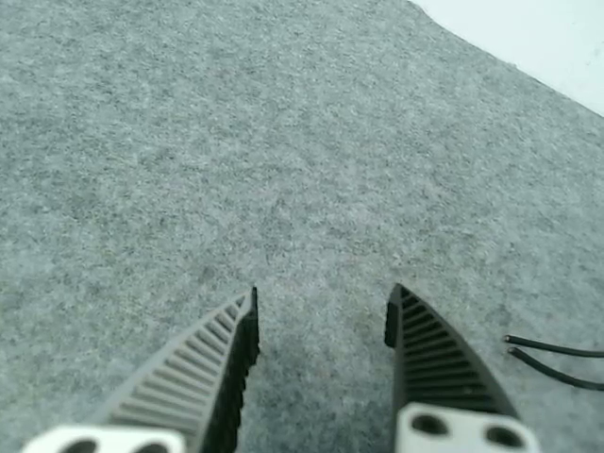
<question>I'd like the distance from the camera to the spot at pixel column 189, row 154. Reply in plain English.</question>
<answer>The spot at pixel column 189, row 154 is at a depth of 23.4 centimetres.</answer>
<question>Which is farther from the spot the photo was taken from, the spot at pixel column 293, row 425 or the spot at pixel column 186, row 203? Reply in plain English.</question>
<answer>Of the spot at pixel column 293, row 425 and the spot at pixel column 186, row 203, the more remote from the camera is the spot at pixel column 186, row 203.</answer>
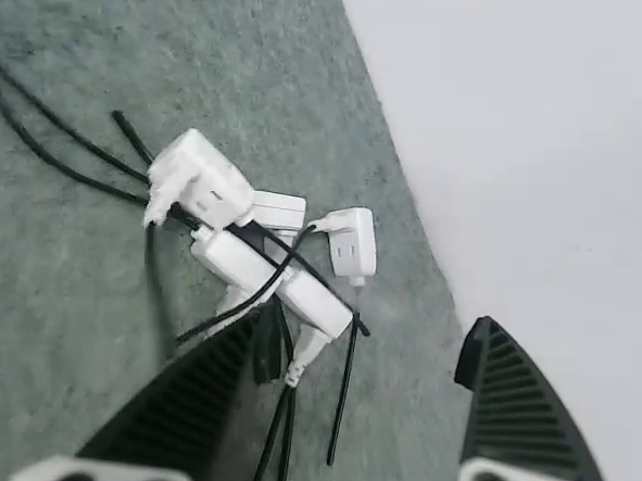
<question>I'd like the distance from the camera to the spot at pixel column 240, row 224. Reply in plain English.</question>
<answer>The spot at pixel column 240, row 224 is at a depth of 27.8 centimetres.</answer>
<question>Which is farther from the spot the photo was taken from, the spot at pixel column 582, row 331 or the spot at pixel column 61, row 53? Reply in plain English.</question>
<answer>Of the spot at pixel column 582, row 331 and the spot at pixel column 61, row 53, the more remote from the camera is the spot at pixel column 582, row 331.</answer>
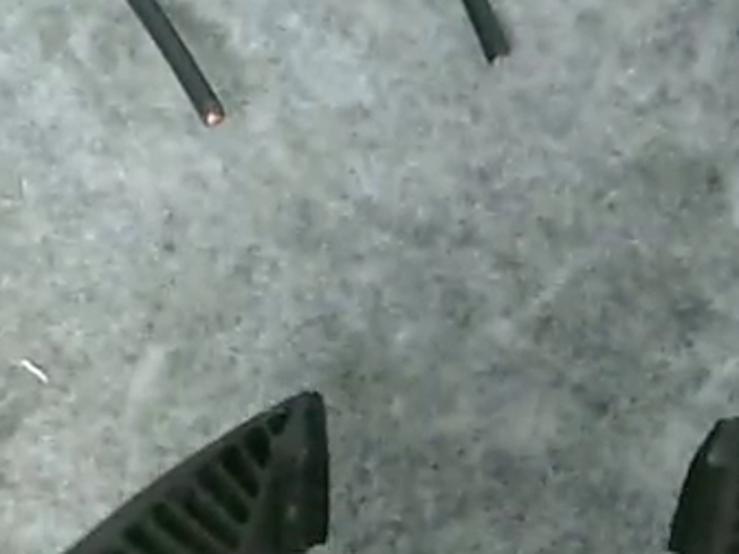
<question>I'd like the distance from the camera to the spot at pixel column 601, row 311. Reply in plain English.</question>
<answer>The spot at pixel column 601, row 311 is at a depth of 13.8 centimetres.</answer>
<question>Which is farther from the spot the photo was taken from, the spot at pixel column 561, row 49 or the spot at pixel column 93, row 548? Reply in plain English.</question>
<answer>Of the spot at pixel column 561, row 49 and the spot at pixel column 93, row 548, the more remote from the camera is the spot at pixel column 561, row 49.</answer>
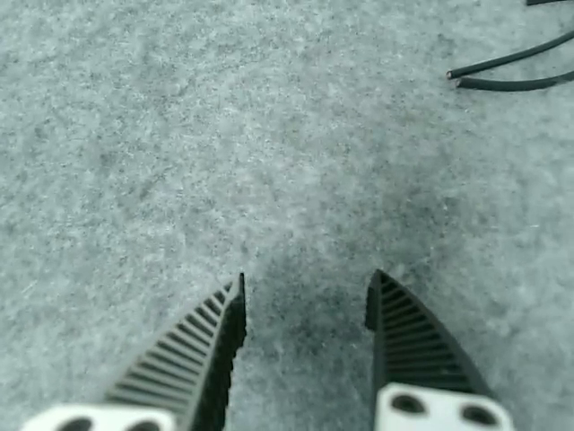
<question>I'd like the distance from the camera to the spot at pixel column 340, row 334. Reply in plain English.</question>
<answer>The spot at pixel column 340, row 334 is at a depth of 15.1 centimetres.</answer>
<question>Which is farther from the spot the photo was taken from, the spot at pixel column 395, row 368 or the spot at pixel column 367, row 275? Reply in plain English.</question>
<answer>Of the spot at pixel column 395, row 368 and the spot at pixel column 367, row 275, the more remote from the camera is the spot at pixel column 367, row 275.</answer>
